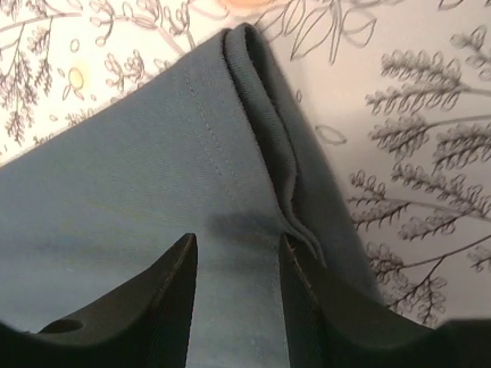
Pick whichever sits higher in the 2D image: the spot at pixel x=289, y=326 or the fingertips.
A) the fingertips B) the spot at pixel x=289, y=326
A) the fingertips

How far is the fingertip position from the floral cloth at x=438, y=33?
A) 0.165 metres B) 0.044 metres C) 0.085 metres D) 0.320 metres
C) 0.085 metres

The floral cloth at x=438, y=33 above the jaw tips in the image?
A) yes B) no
A) yes

